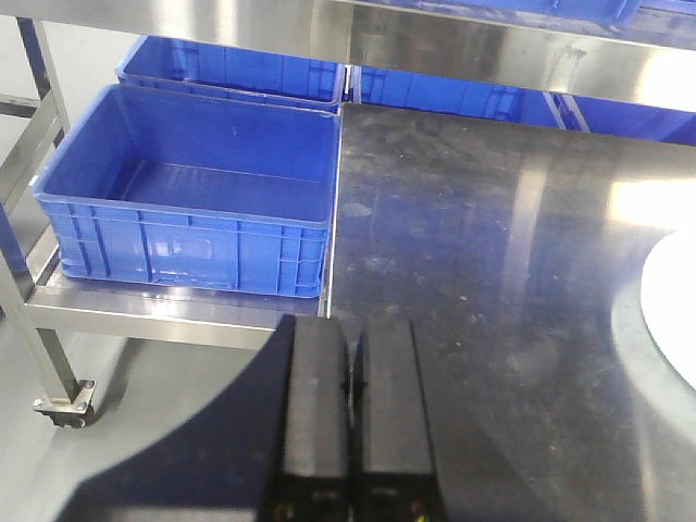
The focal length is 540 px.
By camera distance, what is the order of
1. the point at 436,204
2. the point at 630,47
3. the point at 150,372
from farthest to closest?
1. the point at 150,372
2. the point at 630,47
3. the point at 436,204

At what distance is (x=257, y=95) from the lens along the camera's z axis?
3.313 feet

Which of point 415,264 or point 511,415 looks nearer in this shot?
point 511,415

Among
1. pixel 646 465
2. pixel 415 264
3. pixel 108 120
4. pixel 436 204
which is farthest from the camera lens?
pixel 108 120

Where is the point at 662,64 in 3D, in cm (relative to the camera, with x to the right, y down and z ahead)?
(31.8, -16.5, 52.4)

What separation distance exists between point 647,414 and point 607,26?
0.39m

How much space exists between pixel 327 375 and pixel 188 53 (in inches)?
51.77

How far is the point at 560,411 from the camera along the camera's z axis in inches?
12.69

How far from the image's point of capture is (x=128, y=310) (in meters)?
0.82

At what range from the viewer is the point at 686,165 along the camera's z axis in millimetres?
550

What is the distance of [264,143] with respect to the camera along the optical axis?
104.9 cm

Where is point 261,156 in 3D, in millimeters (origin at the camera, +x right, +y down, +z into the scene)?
(-140, -159, 1068)

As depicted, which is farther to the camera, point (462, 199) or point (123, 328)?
point (123, 328)

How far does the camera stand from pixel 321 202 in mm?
1061

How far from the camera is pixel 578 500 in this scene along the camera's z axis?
0.28 metres

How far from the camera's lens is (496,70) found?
52.3cm

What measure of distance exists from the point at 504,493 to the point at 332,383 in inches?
1.46

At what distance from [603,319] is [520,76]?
260 millimetres

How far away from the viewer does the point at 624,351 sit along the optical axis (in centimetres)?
36.2

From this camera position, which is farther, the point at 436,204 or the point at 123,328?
the point at 123,328

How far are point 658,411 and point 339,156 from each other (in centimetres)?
30.5

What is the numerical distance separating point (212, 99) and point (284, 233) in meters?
0.36

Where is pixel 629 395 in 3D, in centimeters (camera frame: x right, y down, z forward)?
(18.4, 9.9, 33.8)
